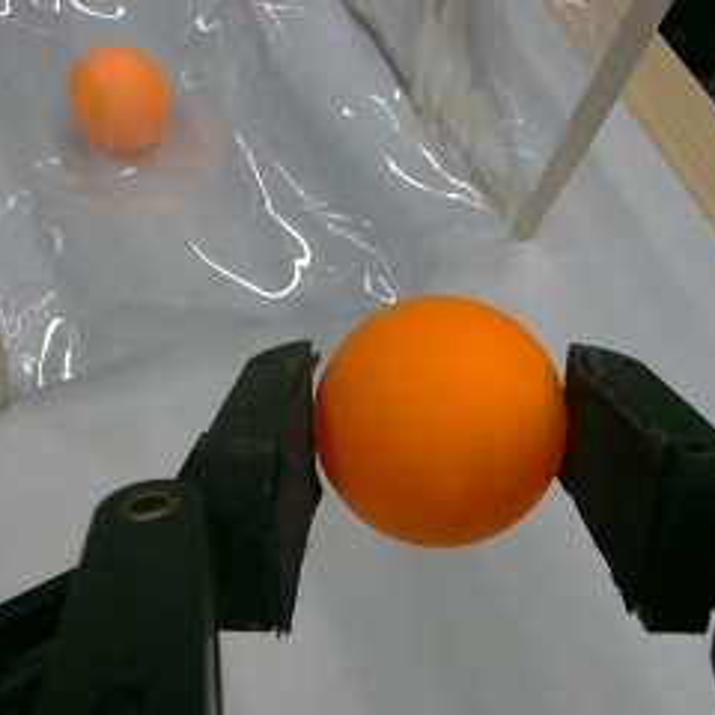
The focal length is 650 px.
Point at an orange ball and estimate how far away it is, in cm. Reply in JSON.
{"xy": [117, 81], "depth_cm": 25.3}
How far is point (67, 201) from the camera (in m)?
0.262
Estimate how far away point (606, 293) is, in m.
0.307
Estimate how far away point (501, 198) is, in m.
0.313
